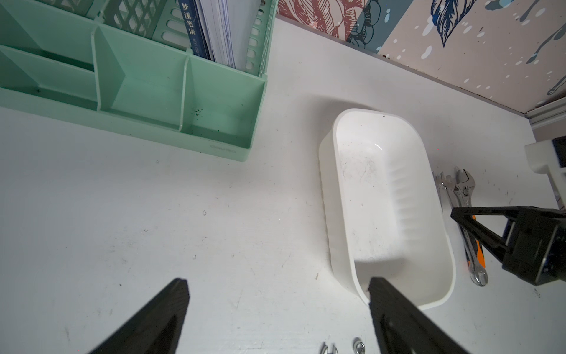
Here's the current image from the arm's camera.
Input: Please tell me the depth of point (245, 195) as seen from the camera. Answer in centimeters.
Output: about 27.6cm
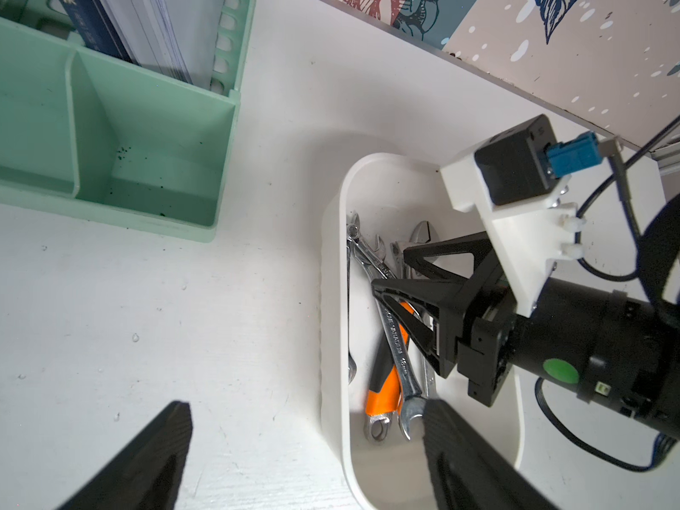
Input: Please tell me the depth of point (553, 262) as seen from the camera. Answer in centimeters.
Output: about 17.8cm
